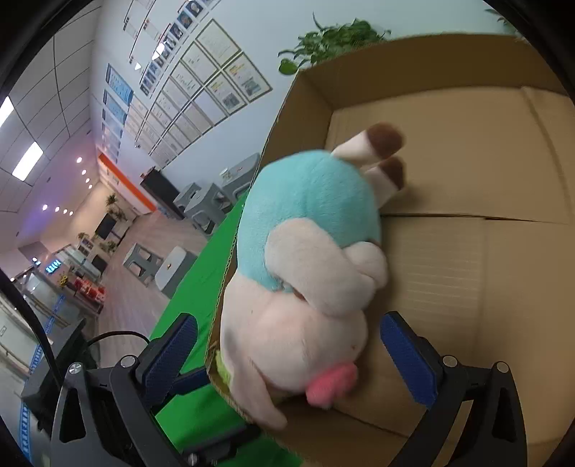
The spot at (228, 139) has a depth from the camera of 1.73 m.
From the lens, the spot at (235, 84) is about 1.18 m away.
The spot at (145, 331) appears at a camera distance of 1.88 m.
